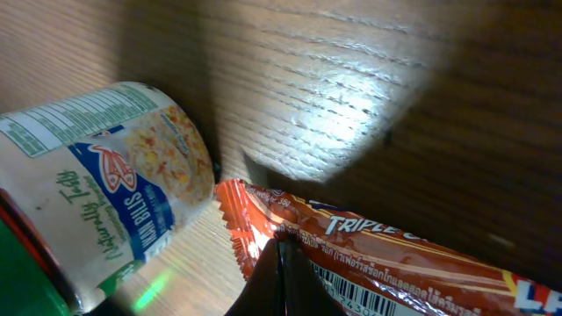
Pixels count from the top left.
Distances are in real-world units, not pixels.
Pixel (373,66) and pixel (250,21) are 3.6 cm apart.
Pixel (131,13) and pixel (175,247) are 13.1 cm apart.
Pixel (455,136) and pixel (127,219) are 9.2 cm apart.
The z-distance from the camera to pixel (482,112) is 6.0 cm.
From the lens, pixel (455,136) is about 6.5 cm away.
Pixel (131,13) appears at a camera distance of 10.1 cm.
For pixel (175,247) versus pixel (127,219), the deeper object is pixel (175,247).
The estimated depth of pixel (373,66) from the camera is 6.7 cm.
